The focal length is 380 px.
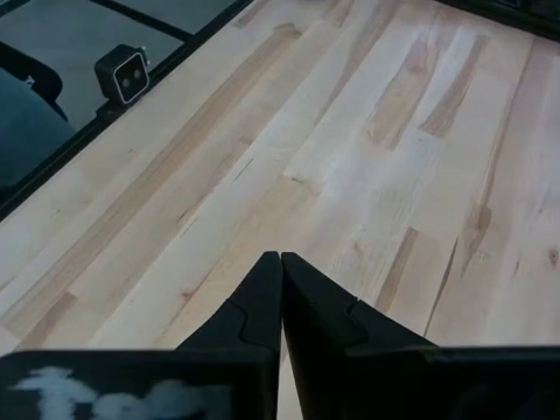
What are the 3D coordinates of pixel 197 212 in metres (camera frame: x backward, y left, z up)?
(-0.348, 0.076, -0.003)

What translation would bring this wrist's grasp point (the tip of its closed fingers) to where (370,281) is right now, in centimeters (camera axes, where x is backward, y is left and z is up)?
(-22.3, -7.5, -4.3)

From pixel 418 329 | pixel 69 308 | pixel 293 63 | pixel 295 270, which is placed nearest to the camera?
pixel 295 270

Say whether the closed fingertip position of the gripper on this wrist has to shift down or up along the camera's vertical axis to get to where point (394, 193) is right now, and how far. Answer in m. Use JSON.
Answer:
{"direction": "up", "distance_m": 0.035}

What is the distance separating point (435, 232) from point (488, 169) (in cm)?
11.1

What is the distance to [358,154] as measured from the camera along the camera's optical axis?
410 mm

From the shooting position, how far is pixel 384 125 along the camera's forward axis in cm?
43.8

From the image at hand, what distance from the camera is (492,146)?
0.440 meters

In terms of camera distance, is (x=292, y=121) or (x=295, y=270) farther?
(x=292, y=121)

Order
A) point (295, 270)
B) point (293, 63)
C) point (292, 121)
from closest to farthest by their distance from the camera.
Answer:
1. point (295, 270)
2. point (292, 121)
3. point (293, 63)

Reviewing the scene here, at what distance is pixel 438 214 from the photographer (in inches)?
14.95

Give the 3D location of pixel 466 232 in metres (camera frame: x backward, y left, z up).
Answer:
(-0.372, -0.175, -0.021)

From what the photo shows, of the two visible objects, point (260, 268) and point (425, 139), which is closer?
point (260, 268)

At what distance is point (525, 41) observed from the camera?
1.841 feet

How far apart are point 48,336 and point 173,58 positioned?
34.1 centimetres

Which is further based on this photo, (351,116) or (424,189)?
(351,116)

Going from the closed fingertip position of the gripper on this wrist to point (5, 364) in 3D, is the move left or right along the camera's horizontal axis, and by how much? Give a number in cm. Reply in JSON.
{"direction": "left", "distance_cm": 2.8}

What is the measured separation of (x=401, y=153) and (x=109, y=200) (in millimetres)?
303

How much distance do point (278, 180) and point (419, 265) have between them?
0.497 feet

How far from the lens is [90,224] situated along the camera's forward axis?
0.329 meters

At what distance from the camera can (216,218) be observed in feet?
1.140

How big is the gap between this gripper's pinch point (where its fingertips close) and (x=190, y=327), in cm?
21.0

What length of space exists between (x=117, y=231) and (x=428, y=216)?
29.2cm

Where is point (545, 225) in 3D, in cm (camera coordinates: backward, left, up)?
(-38.8, -25.8, -1.5)

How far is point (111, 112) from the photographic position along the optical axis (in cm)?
39.8

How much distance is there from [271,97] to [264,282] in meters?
0.388

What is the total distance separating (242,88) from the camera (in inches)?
17.54
